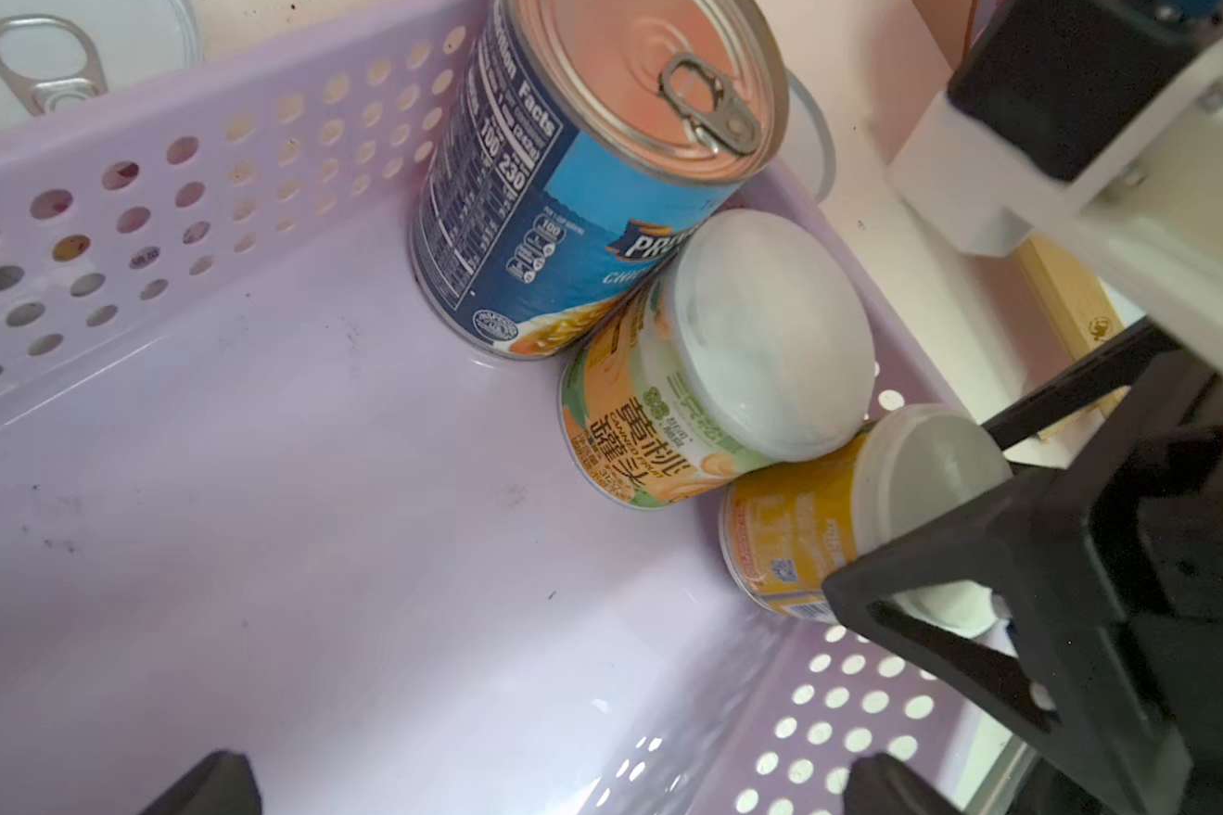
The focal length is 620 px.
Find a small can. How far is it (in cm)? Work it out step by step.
Location: (622, 93)
Edge pixels: (461, 88), (740, 183)
Size in the image = √((740 − 461)² + (183 − 88)²) = 295 px
Real size ≈ 7.9 cm
Distance from the camera = focal length × real size / size in the image = 620 × 7.9 / 295 = 16.6 cm
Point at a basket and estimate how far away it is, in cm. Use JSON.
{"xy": [103, 490], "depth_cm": 17.6}
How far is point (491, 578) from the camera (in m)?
0.218
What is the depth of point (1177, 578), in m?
0.107
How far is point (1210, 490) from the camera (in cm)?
10.8
